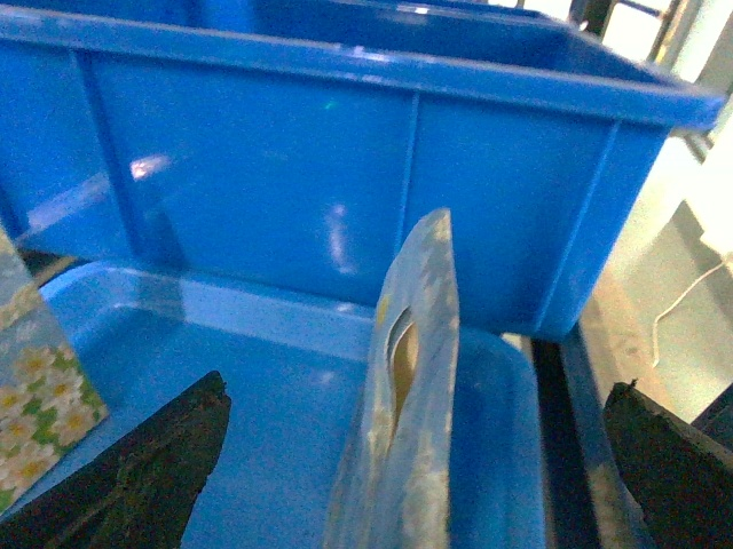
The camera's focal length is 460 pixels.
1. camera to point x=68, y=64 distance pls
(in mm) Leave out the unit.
245
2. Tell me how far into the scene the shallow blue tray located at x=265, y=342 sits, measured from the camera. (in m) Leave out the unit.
0.312
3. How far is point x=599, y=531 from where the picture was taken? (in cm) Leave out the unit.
22.0
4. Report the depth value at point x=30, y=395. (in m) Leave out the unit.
0.216
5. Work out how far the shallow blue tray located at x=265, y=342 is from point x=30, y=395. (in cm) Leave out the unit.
13.1
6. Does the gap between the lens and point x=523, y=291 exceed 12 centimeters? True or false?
true
